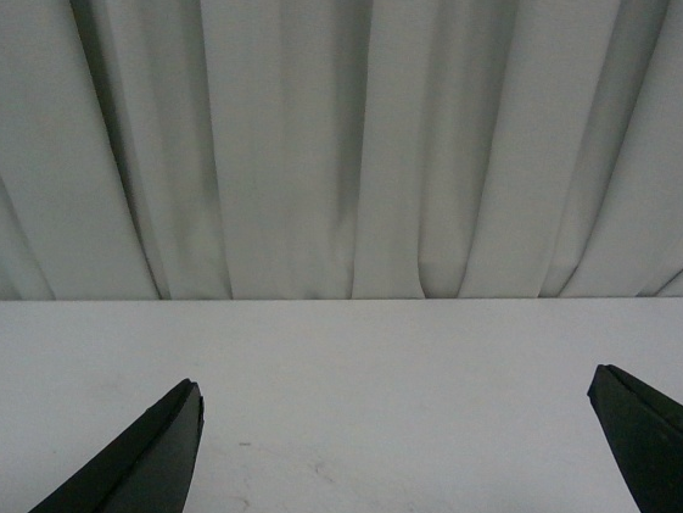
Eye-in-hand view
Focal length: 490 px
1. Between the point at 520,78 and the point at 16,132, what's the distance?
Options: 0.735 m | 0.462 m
0.462 m
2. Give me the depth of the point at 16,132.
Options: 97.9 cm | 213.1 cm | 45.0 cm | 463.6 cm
45.0 cm
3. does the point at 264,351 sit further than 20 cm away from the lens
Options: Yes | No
Yes
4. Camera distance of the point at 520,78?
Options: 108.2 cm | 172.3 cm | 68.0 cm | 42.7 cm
42.7 cm
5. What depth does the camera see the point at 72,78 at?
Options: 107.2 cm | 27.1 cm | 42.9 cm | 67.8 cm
42.9 cm
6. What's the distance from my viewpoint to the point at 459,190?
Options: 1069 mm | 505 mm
505 mm
